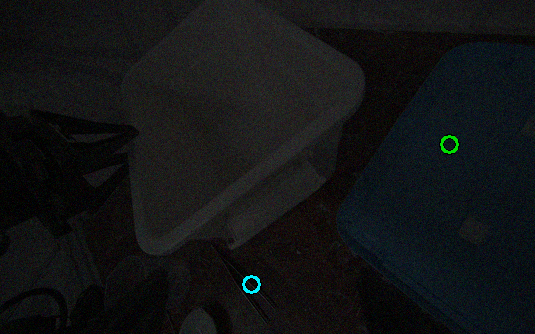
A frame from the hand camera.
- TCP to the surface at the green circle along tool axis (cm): 17
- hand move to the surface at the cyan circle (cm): 1 to the left, 19 down, 12 forward
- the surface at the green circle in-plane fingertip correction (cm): 25 to the right, 0 up
